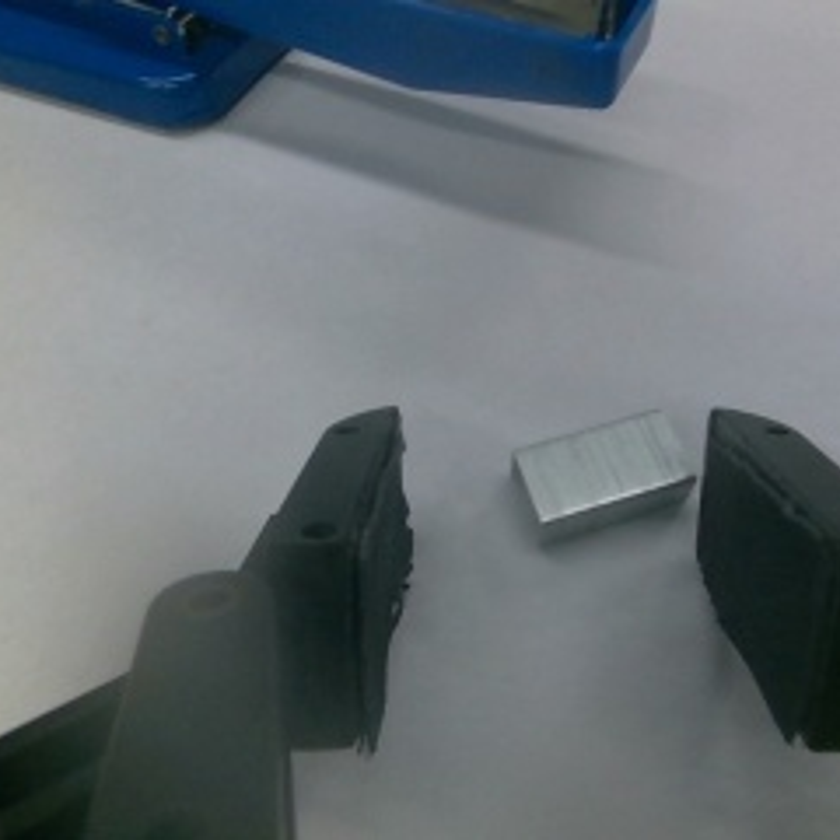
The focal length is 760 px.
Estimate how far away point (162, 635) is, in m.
0.061
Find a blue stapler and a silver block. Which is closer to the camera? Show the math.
Blue stapler: pixel (155, 61), depth ≈ 15.4 cm
Silver block: pixel (603, 474), depth ≈ 11.0 cm
Depths: 11.0 < 15.4
Closer: silver block
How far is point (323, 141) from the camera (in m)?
0.158
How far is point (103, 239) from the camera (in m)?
0.143
